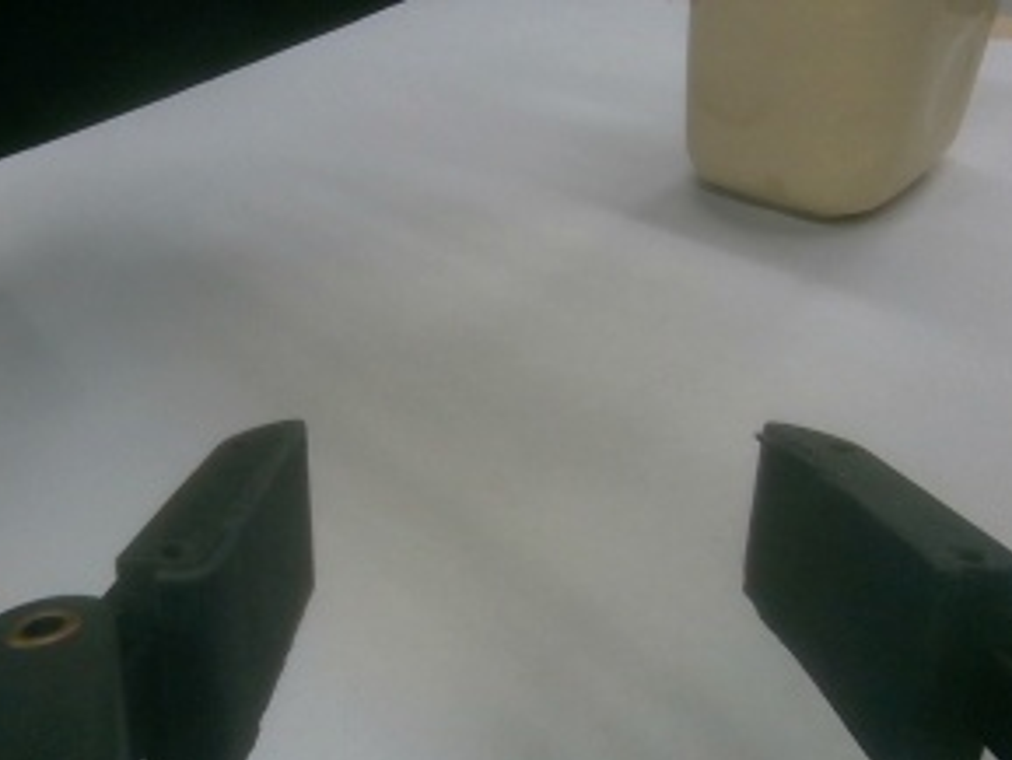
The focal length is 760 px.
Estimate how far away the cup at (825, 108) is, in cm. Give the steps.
Actual size ~ 9.8 cm
Edges: (688, 108), (964, 108)
Apparent size = 964 - 688 = 276 px
Depth = focal length * actual size / apparent size = 760 * 9.8 / 276 = 27.0 cm
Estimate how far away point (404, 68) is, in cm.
47.9
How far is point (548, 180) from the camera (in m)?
0.34
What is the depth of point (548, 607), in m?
0.18
